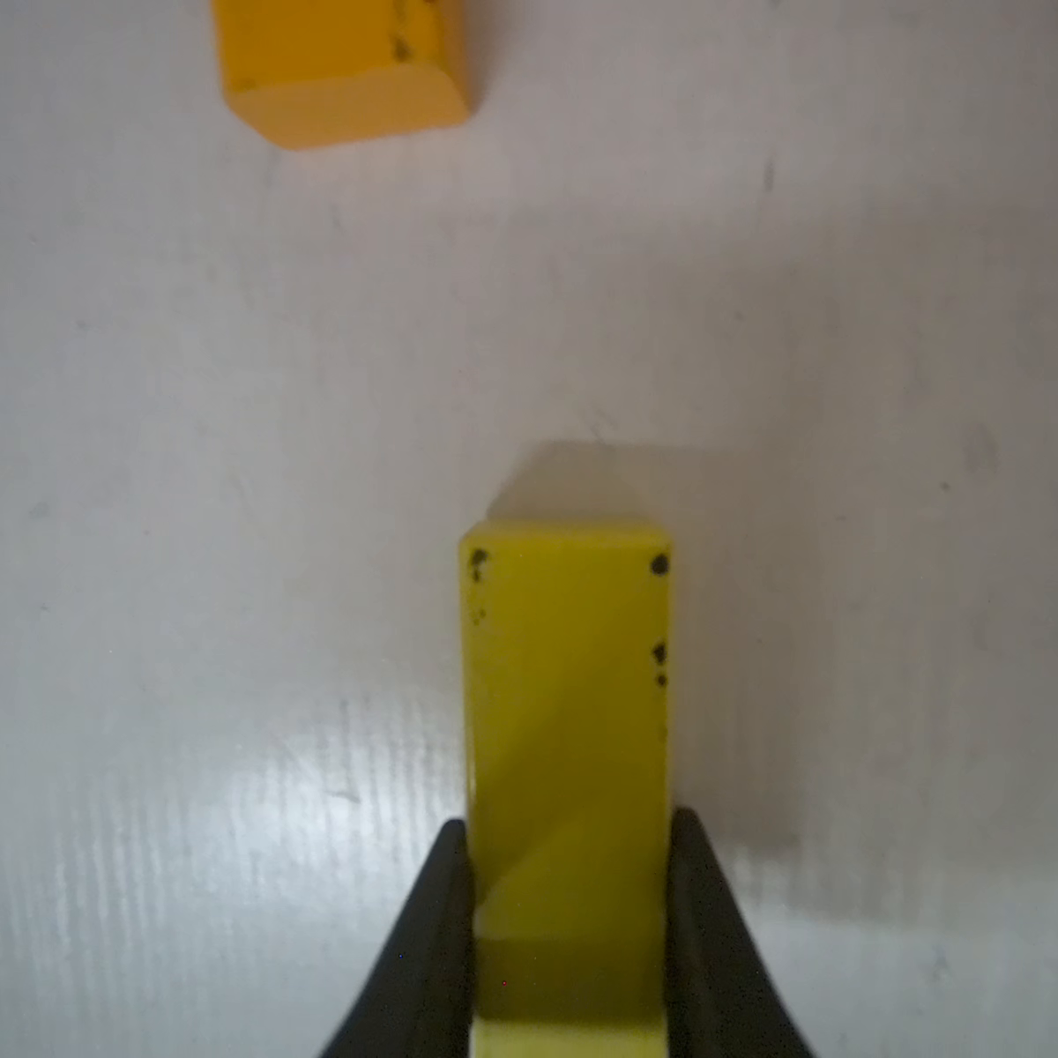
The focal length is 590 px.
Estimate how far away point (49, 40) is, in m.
0.087
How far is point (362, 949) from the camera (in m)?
0.106
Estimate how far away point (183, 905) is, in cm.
10.6
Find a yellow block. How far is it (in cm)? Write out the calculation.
Location: (585, 942)
Edge pixels: (469, 789), (667, 789)
Span in the image = 667 - 469 = 198 px
True span ≈ 2.6 cm
Distance = focal length · true span / span in the image = 590 · 2.6 / 198 = 7.7 cm
